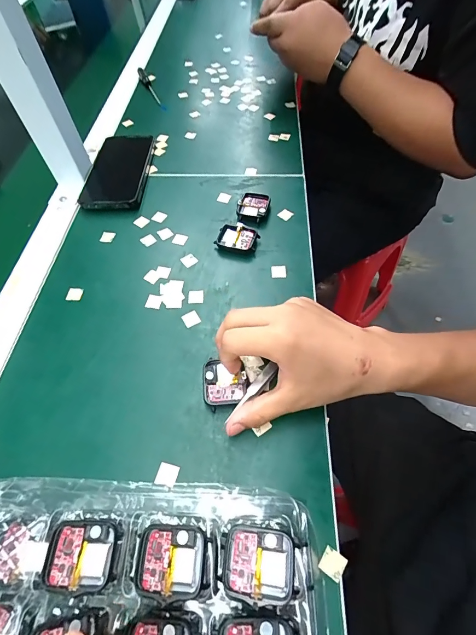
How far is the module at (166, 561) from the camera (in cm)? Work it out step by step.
Edges: (170, 526), (170, 596)
Physical size across the line of sight ≈ 4.4 cm
Size in the image = 596 − 526 = 70 px
Focal length ≈ 330 px
Depth = focal length × physical size ÷ size in the image = 330 × 4.4 ÷ 70 = 20.7 cm
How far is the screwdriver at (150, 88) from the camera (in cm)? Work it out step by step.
Edges: (140, 67), (161, 108)
Physical size across the line of sight ≈ 8.3 cm
Size in the image = √((161 − 140)² + (108 − 67)²) = 46 px
Depth = focal length × physical size ÷ size in the image = 330 × 8.3 ÷ 46 = 59.5 cm
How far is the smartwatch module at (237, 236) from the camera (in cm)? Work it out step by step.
Edges: (216, 238), (259, 238)
Physical size across the line of sight ≈ 5.0 cm
Size in the image = 259 − 216 = 43 px
Depth = focal length × physical size ÷ size in the image = 330 × 5.0 ÷ 43 = 38.4 cm
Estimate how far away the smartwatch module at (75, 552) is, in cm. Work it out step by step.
Edges: (46, 556), (113, 556)
Physical size across the line of sight ≈ 4.3 cm
Size in the image = 113 − 46 = 67 px
Depth = focal length × physical size ÷ size in the image = 330 × 4.3 ÷ 67 = 21.2 cm
